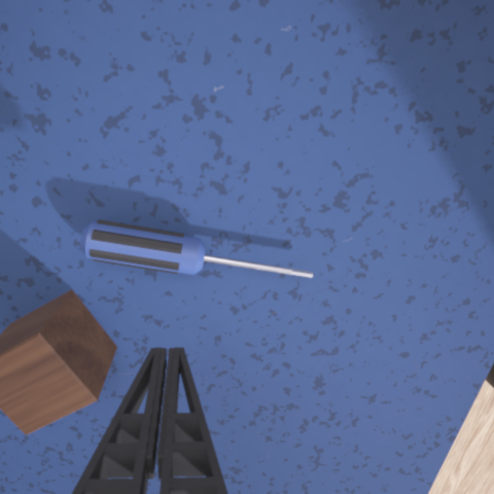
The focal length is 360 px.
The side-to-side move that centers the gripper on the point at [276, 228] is 4.6cm right.
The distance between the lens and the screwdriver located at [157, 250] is 14.9cm.
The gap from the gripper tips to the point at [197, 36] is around 11.8cm.
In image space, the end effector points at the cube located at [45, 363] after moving down.
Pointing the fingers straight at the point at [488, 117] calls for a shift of 13.0cm right and 7.2cm up.
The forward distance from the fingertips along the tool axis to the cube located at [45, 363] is 1.9cm.
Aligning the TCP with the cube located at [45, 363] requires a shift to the left.
